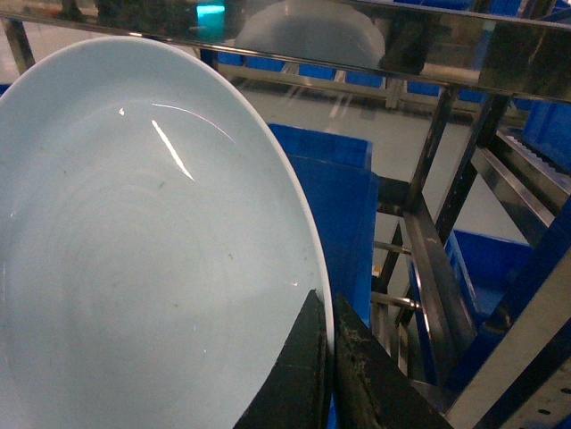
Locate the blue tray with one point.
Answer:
(344, 219)

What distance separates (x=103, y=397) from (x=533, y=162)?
857mm

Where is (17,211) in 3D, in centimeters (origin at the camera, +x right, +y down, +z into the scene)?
(-11.2, -0.4, 14.5)

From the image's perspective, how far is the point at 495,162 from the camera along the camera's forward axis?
2.672 ft

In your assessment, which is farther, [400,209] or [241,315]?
[400,209]

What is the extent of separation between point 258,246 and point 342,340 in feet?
0.14

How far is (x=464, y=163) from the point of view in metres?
0.94

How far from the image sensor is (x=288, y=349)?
0.07 m

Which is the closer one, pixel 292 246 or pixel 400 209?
pixel 292 246

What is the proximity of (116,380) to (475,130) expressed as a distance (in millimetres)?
992

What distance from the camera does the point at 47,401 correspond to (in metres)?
0.14

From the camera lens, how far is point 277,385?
0.217 feet

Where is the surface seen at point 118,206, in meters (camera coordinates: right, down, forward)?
(-0.065, -0.006, 0.134)

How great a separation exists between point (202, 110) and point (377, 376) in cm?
9.2

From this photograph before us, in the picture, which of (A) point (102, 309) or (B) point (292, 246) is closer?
(B) point (292, 246)

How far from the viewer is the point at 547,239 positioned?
0.29 m

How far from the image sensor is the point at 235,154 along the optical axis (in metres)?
0.11

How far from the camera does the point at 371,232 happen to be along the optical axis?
1.438 ft
